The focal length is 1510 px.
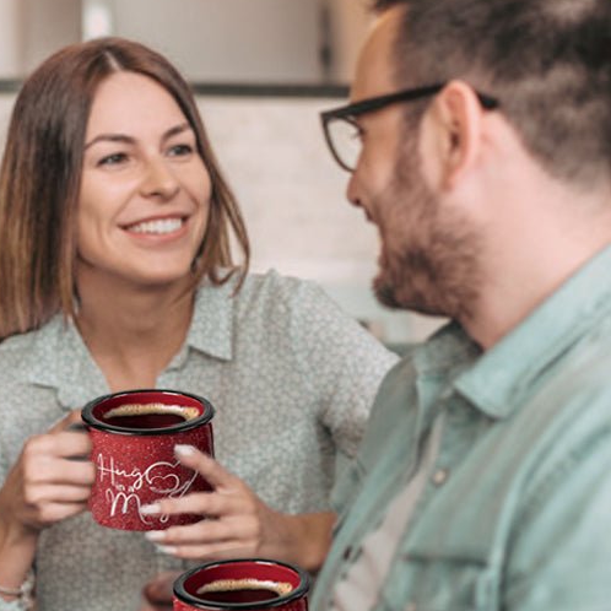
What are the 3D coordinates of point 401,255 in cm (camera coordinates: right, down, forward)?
(6, -3, 100)

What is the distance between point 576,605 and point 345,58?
2501mm

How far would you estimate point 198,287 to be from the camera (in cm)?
160

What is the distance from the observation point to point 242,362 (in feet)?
5.14

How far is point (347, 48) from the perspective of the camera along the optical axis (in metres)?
3.20

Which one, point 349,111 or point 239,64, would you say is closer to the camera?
point 349,111

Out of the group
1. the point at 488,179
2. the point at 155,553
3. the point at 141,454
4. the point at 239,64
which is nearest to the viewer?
the point at 488,179

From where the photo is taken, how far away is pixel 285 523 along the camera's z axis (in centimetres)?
135

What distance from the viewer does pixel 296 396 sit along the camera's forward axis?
154cm

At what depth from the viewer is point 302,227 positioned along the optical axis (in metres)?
3.02

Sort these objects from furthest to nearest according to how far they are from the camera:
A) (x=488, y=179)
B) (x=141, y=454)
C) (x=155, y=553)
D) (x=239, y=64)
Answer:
(x=239, y=64), (x=155, y=553), (x=141, y=454), (x=488, y=179)

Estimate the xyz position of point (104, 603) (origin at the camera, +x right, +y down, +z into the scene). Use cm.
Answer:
(-20, 30, 151)

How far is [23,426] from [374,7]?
680 mm

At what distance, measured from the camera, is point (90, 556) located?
1.53 meters

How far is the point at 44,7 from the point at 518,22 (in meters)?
2.37

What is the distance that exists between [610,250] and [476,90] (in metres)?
0.13

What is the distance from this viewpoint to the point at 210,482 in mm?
1219

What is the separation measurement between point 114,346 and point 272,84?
5.08 feet

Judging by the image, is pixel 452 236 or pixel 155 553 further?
pixel 155 553

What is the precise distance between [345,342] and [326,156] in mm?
1480

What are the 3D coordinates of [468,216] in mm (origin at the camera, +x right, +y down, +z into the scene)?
(101, -55, 950)

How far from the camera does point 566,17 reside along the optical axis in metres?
0.96

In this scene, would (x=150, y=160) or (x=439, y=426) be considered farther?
(x=150, y=160)
